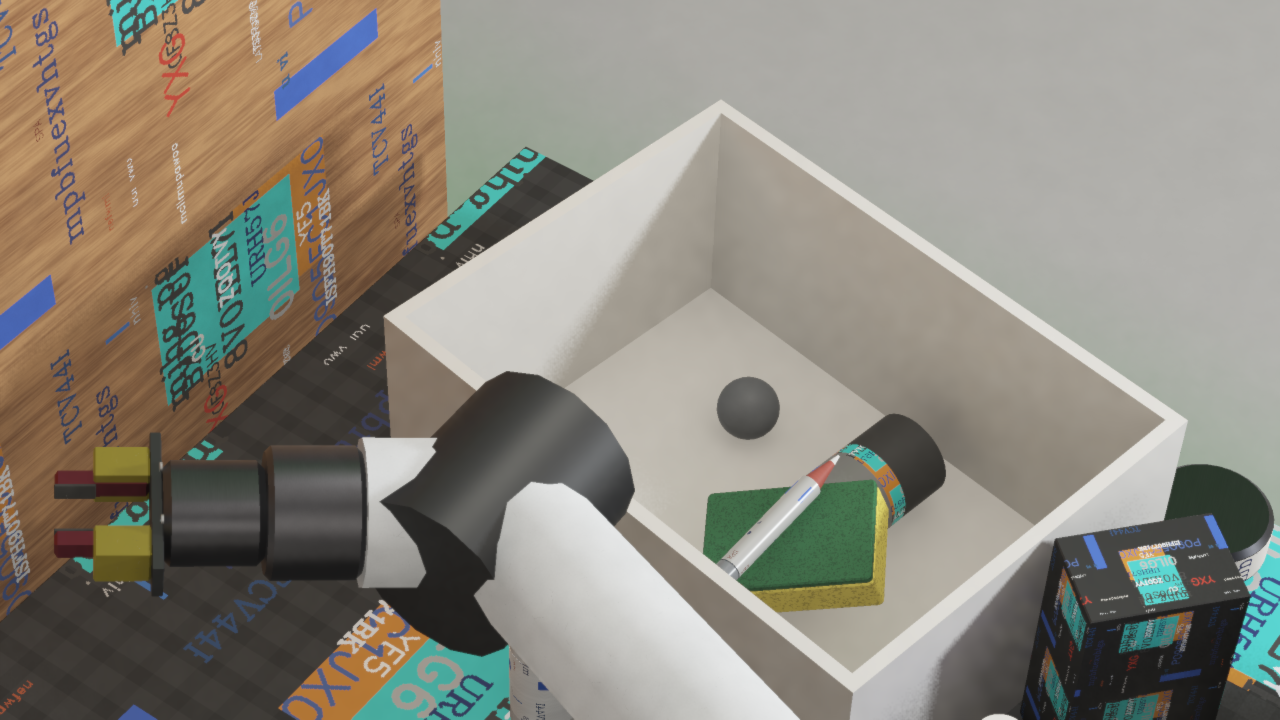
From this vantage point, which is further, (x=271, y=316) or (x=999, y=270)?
(x=999, y=270)

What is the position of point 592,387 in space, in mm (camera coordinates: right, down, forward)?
(-33, 19, 1975)

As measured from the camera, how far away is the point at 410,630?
1.830 m

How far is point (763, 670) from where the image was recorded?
165.7 centimetres

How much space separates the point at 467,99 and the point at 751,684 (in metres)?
2.036

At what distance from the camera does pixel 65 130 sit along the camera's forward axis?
5.914ft

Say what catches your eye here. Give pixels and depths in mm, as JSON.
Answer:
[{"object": "sponge", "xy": [810, 548], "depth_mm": 1753}, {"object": "ball", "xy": [748, 408], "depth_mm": 1915}]

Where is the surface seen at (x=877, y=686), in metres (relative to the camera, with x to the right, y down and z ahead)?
(0.134, 0.184, 1.614)

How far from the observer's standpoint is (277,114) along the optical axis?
2003mm

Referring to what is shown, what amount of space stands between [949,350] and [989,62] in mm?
1557

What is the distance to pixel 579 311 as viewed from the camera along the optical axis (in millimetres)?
1933

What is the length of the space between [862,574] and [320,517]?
0.417m

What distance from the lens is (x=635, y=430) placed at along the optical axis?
1.949 meters

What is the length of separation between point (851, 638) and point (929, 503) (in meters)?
0.129

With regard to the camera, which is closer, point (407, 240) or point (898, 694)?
point (898, 694)

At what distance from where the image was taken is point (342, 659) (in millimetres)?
1813

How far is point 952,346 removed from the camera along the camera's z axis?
186.4 cm

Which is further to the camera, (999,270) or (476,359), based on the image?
(999,270)
